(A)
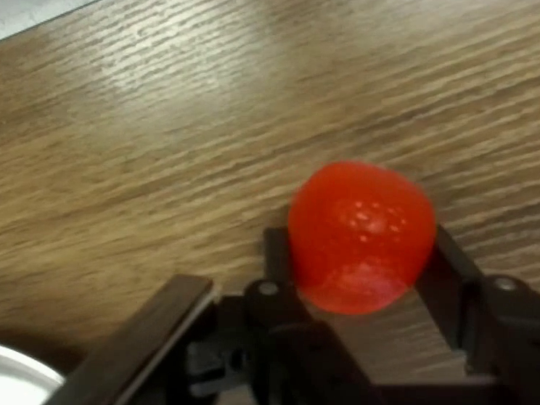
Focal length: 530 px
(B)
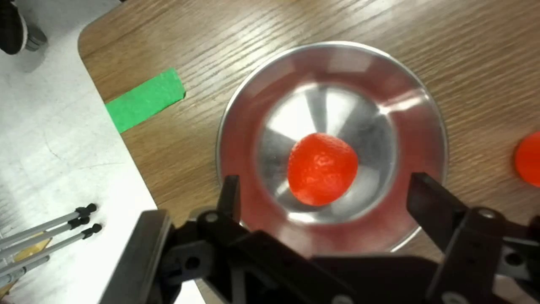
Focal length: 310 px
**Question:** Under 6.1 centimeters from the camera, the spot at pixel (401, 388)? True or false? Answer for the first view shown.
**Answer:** False.

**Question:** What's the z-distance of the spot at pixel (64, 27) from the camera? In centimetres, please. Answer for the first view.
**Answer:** 18.2 centimeters.

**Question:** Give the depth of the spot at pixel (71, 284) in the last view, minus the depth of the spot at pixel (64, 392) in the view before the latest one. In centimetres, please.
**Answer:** 95.1 centimeters.

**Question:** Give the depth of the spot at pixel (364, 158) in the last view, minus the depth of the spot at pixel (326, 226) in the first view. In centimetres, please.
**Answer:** 6.2 centimeters.

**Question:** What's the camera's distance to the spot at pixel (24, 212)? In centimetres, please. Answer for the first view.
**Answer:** 19.0 centimeters.

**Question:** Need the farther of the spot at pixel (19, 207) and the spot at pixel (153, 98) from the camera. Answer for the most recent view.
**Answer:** The spot at pixel (19, 207).

